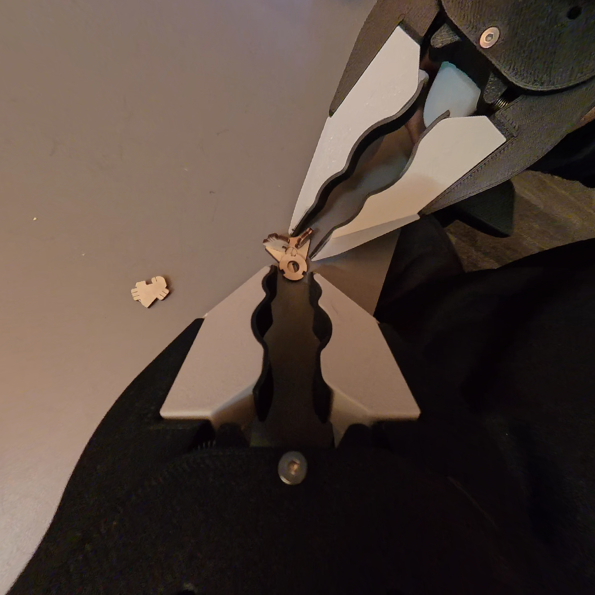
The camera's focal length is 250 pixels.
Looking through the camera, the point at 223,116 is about 17 cm away.
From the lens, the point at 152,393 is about 7 cm away.
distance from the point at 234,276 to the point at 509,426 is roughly 16 cm
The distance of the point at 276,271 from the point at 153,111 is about 13 cm.
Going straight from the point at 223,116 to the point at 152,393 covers 18 cm.
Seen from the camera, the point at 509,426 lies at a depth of 12 cm.
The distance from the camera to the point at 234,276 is 15 cm.
